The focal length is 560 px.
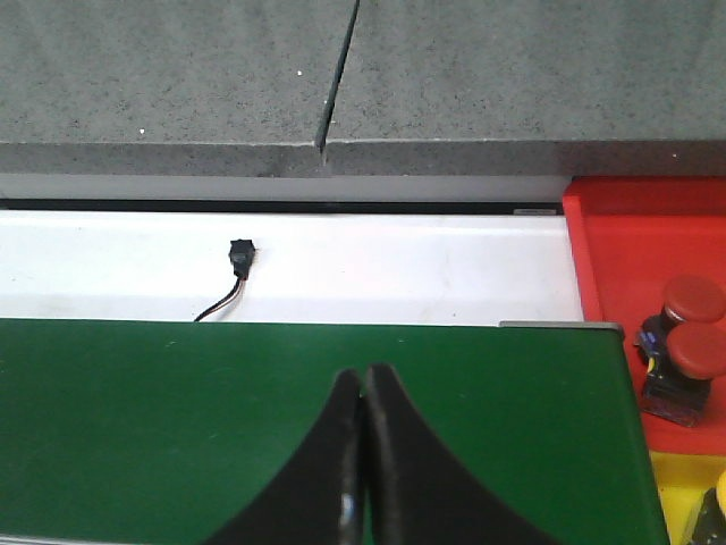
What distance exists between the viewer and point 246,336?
38.9 cm

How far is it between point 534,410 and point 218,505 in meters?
0.192

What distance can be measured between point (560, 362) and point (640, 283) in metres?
0.163

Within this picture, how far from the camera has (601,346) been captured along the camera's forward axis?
358 mm

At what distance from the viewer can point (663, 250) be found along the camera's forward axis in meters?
0.488

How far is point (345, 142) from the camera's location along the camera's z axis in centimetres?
48.1

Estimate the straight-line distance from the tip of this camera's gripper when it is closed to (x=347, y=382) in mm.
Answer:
16

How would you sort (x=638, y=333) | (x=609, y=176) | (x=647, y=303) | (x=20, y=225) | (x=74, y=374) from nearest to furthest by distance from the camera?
1. (x=74, y=374)
2. (x=638, y=333)
3. (x=647, y=303)
4. (x=609, y=176)
5. (x=20, y=225)

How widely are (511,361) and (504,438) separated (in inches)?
2.01

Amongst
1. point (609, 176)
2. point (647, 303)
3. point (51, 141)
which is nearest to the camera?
point (647, 303)

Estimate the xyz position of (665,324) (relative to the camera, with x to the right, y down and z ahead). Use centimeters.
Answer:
(21.0, 4.5, 38.8)

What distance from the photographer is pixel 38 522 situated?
0.322 meters

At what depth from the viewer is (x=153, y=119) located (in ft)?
1.731

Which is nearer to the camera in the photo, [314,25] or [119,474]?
[119,474]

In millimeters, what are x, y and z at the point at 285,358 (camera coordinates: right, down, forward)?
(-50, 66, 375)

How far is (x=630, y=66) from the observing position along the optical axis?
510 millimetres

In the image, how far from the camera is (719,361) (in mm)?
337

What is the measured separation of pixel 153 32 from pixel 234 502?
0.538 m

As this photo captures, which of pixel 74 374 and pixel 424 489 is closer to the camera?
pixel 424 489

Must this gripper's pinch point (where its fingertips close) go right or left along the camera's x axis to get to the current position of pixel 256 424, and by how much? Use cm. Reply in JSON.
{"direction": "left", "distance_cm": 6.7}

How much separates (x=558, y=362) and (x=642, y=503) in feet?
0.290

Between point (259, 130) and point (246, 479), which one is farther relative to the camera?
point (259, 130)

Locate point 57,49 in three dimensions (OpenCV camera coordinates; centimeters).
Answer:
(-34.3, -23.8, 64.0)

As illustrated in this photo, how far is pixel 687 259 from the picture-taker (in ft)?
1.574

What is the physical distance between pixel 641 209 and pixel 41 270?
0.570m

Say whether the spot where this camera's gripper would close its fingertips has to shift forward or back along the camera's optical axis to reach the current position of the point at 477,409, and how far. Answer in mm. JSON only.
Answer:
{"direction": "forward", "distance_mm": 223}

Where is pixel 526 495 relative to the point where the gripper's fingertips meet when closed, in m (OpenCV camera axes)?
(0.088, 0.096, 0.190)
